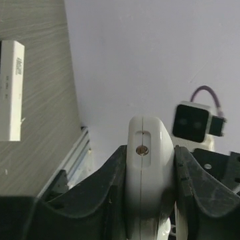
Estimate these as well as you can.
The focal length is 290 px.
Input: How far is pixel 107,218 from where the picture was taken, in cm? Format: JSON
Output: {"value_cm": 8}
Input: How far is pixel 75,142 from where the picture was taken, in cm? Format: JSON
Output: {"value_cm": 78}
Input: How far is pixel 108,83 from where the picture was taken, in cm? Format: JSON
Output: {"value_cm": 79}
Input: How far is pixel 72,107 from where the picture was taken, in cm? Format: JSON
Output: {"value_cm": 76}
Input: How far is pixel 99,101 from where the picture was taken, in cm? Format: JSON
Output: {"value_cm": 81}
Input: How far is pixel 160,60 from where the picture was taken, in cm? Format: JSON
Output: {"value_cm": 74}
